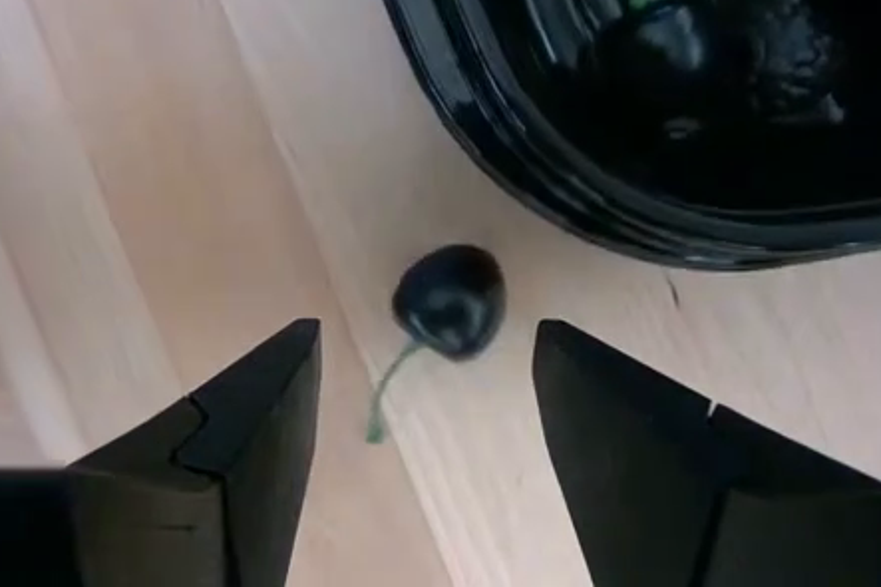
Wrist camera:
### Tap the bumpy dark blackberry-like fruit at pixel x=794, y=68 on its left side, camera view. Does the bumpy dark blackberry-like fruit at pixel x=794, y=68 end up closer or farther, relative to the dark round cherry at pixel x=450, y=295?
Farther

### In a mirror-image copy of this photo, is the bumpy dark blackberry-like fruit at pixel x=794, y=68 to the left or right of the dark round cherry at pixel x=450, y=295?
Left

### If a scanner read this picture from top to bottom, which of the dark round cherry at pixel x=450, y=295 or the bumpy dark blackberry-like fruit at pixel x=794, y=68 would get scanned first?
The bumpy dark blackberry-like fruit

